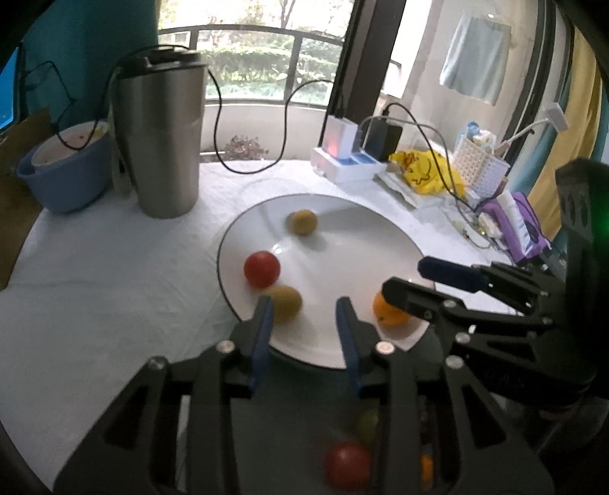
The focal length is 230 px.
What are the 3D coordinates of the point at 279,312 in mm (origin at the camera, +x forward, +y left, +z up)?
(146, 15, -43)

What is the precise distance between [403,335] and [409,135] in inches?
82.70

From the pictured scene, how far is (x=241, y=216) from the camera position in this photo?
0.638 feet

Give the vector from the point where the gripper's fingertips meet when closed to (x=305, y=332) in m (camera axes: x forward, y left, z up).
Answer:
(0.026, -0.003, -0.026)

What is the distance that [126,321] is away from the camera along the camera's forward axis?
131 mm

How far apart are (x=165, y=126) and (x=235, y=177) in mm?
144

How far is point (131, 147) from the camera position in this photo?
5.93 inches

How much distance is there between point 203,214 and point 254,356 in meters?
0.194

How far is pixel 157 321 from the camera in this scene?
0.463 ft

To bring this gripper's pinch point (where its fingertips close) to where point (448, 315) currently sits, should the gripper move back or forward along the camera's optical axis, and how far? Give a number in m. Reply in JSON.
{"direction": "back", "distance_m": 0.037}

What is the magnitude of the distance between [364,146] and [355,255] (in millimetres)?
245

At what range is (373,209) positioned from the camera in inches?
11.67

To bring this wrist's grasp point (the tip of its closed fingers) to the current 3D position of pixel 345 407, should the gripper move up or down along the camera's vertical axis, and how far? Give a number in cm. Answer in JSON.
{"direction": "down", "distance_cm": 7.2}

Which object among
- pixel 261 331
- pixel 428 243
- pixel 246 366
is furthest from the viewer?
pixel 428 243

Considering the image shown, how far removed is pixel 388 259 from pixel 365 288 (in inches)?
1.82

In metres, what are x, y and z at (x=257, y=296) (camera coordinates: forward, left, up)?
(0.162, 0.032, -0.037)

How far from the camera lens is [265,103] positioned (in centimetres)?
155.5

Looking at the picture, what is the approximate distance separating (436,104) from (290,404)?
2.206 metres

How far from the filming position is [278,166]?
0.331 metres

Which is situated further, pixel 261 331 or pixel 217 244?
pixel 217 244

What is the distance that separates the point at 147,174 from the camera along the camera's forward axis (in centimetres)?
17.4

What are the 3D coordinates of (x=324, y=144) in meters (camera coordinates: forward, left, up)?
(0.340, -0.035, 0.157)

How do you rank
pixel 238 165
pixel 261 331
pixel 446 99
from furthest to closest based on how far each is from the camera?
1. pixel 446 99
2. pixel 238 165
3. pixel 261 331

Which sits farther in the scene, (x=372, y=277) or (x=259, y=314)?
(x=372, y=277)

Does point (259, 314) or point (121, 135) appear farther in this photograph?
point (121, 135)

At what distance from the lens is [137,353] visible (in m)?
0.119

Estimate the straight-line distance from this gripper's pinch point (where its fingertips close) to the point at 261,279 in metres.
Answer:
0.044
